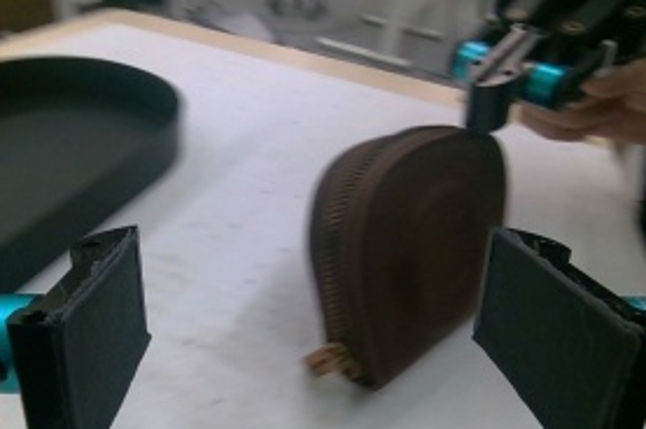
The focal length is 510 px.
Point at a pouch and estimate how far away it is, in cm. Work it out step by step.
Location: (406, 255)
Edges: (405, 370), (409, 130)
Size in the image = sqrt((409 - 405)^2 + (370 - 130)^2) = 240 px
True size ≈ 9.3 cm
Depth = focal length * true size / size in the image = 510 * 9.3 / 240 = 19.8 cm
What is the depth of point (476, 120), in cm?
19.5
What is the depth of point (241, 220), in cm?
28.4
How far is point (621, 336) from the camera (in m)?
0.07
